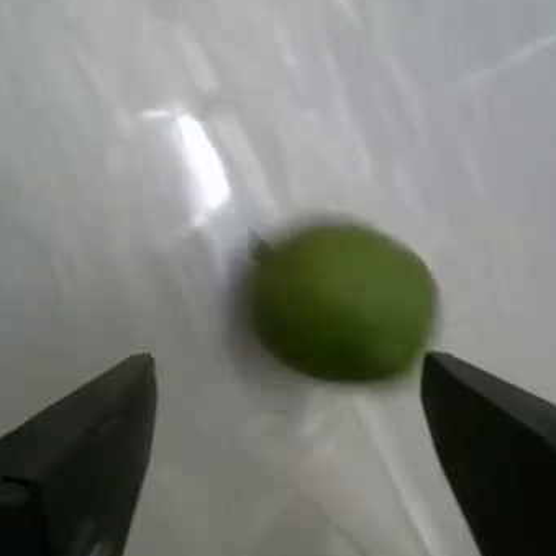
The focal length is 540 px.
> Do you need to move left to be aligned with the green lime at (x=341, y=299)?
no
> How far ahead, along the approach direction, is the green lime at (x=341, y=299) from the gripper fingers in inches?
about 1.9 inches
